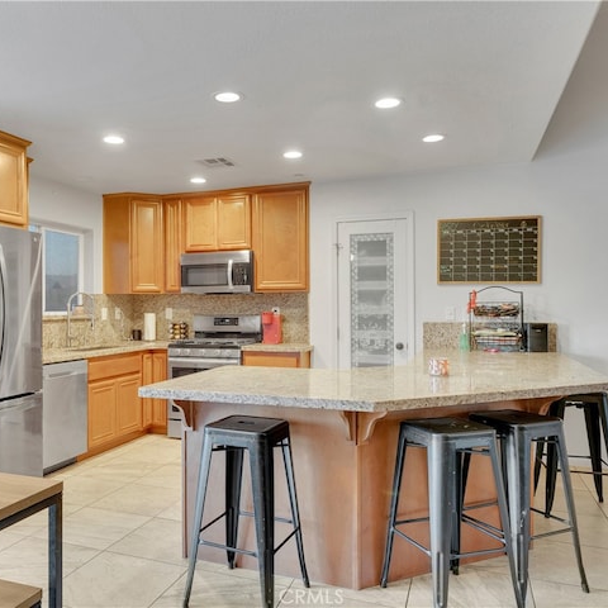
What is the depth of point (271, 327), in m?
5.28
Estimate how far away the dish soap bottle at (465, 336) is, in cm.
417.6
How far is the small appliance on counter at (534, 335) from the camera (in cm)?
405.9
